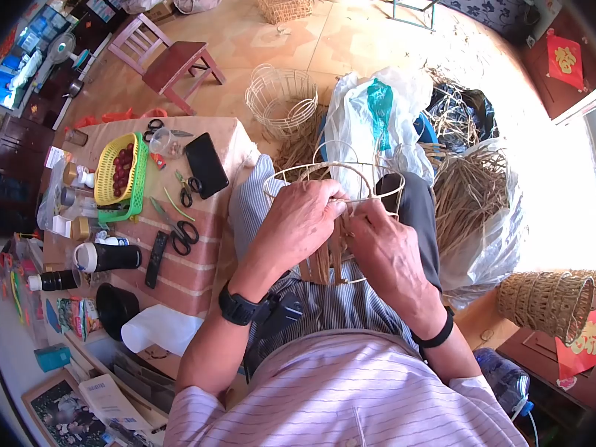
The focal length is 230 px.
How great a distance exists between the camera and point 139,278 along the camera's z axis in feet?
1.673

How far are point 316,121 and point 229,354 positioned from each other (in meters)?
0.909

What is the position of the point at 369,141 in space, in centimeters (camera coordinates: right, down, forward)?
(24.2, -28.2, 72.0)

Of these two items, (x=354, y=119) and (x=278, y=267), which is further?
(x=354, y=119)

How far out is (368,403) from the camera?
19.6 cm

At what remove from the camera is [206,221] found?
0.497m

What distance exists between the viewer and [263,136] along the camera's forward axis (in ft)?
3.103

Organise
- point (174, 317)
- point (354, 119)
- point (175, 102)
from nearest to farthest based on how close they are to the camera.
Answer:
point (174, 317) < point (354, 119) < point (175, 102)

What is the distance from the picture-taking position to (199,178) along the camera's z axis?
1.625ft

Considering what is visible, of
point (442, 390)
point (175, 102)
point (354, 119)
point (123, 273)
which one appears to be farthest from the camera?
point (175, 102)

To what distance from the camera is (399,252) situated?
251 mm

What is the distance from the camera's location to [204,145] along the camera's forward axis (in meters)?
0.505

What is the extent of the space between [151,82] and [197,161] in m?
0.742

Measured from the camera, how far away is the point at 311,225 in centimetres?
23.9

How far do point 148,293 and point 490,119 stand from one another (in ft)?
5.178

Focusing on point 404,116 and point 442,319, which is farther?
point 404,116

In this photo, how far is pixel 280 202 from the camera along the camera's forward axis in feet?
0.854

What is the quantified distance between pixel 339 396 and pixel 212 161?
1.693 feet

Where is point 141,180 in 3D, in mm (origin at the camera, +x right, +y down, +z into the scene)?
(-425, -120, 506)

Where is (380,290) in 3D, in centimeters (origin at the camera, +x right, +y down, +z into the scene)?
(10.3, 8.2, 26.1)

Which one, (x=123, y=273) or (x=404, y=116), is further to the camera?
(x=404, y=116)

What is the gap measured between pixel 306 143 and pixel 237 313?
0.827 m

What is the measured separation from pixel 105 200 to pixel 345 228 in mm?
647
